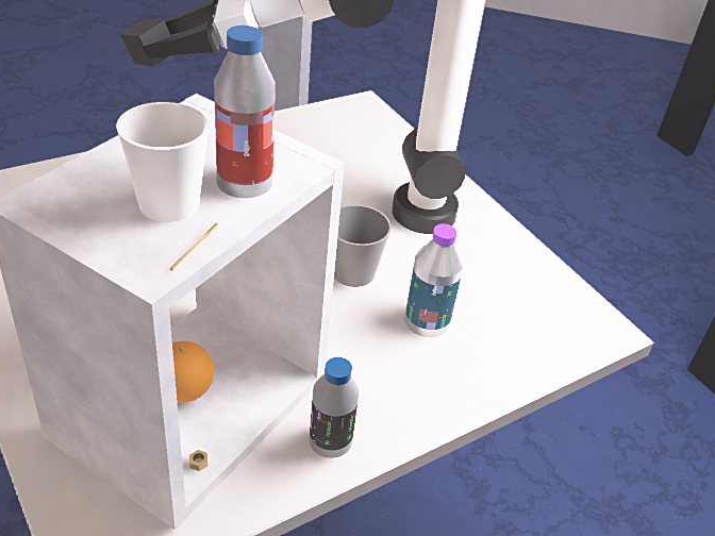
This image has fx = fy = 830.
Input: Estimate how far from the lens the bottle at (434, 284) is. Round it. Reply in plain English.
Output: The distance from the camera to the bottle at (434, 284) is 107 centimetres.
Input: How big is the depth gap between the spot at pixel (468, 140) and the cup at (165, 168)? Round it. Reply in plain English.
Output: The difference in camera distance, the spot at pixel (468, 140) minus the cup at (165, 168), is 214 centimetres.
Input: From this vantage point, how far off is the spot at pixel (208, 189)? Round it. Reply in plain English.
Output: The picture puts the spot at pixel (208, 189) at a depth of 79 centimetres.
Input: please estimate depth for the spot at pixel (416, 280)
Round it. Reply in plain English.
Output: The z-distance from the camera to the spot at pixel (416, 280) is 109 centimetres.
